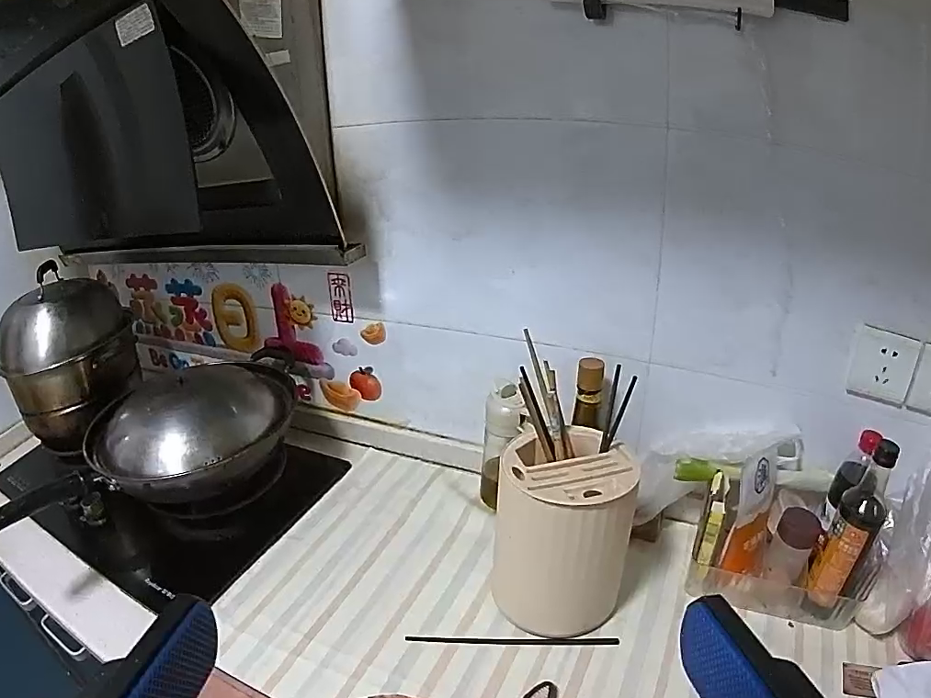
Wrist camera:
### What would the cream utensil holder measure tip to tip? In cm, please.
About 23.6 centimetres.

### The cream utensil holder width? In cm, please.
About 13.9 centimetres.

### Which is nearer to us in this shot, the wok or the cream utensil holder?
The cream utensil holder.

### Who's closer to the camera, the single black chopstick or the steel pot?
The single black chopstick.

